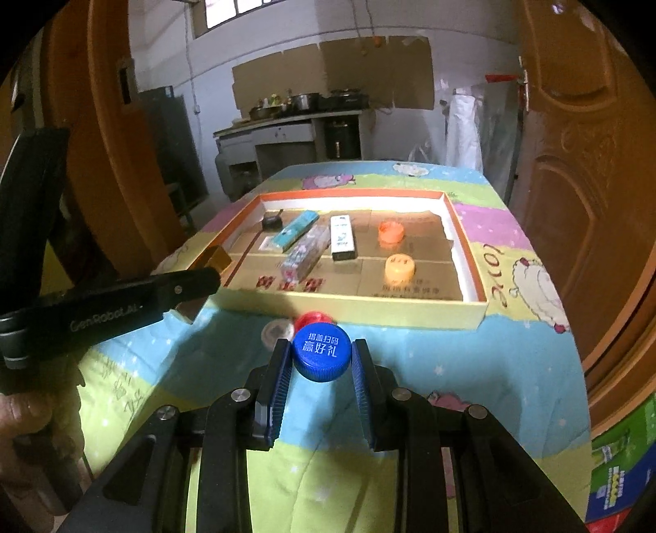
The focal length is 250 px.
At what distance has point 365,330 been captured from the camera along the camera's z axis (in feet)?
0.67

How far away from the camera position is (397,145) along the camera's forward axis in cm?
179.8

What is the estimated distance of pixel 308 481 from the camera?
11.9 cm

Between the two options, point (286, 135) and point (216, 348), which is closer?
point (216, 348)

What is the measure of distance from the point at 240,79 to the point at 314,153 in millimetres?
1208

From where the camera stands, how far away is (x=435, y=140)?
1681 mm

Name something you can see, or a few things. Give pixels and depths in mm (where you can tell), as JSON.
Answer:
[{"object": "clear cap", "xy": [278, 331]}, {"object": "blue bottle cap", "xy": [322, 355], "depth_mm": 113}, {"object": "bright cartoon cloth", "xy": [533, 328], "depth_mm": 171}, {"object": "kitchen counter", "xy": [295, 123], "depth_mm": 1506}]

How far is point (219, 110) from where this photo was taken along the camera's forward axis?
2.03m

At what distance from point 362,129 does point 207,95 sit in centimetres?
182.0

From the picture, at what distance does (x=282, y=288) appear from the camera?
0.26m

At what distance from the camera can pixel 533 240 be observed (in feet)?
2.21

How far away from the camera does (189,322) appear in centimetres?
15.4

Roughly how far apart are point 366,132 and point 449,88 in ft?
2.80

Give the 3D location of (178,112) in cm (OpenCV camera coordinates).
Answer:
(-160.0, -186.4, 200.0)

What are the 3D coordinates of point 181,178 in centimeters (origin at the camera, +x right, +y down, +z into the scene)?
(-160.1, -115.5, 238.2)

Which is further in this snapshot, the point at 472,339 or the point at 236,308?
the point at 236,308

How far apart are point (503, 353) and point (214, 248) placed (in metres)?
0.25

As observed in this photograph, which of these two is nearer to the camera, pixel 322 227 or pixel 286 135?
pixel 322 227
